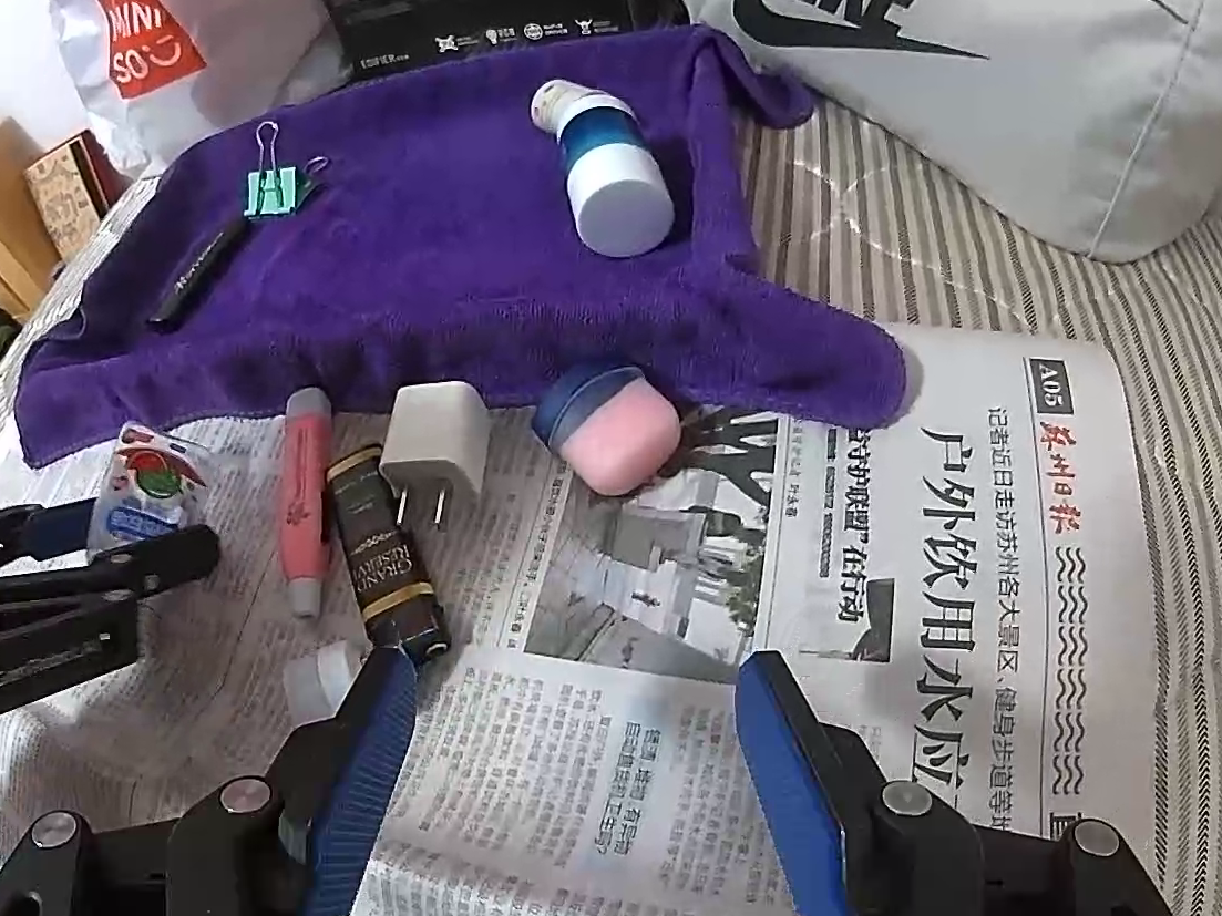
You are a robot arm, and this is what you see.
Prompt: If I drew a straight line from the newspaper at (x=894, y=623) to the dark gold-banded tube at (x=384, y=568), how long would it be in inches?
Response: 5.6

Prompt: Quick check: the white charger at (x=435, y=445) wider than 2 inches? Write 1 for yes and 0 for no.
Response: 0

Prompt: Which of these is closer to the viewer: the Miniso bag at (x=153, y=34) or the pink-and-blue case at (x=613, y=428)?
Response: pink-and-blue case

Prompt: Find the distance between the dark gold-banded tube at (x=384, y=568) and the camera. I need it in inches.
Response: 7.6

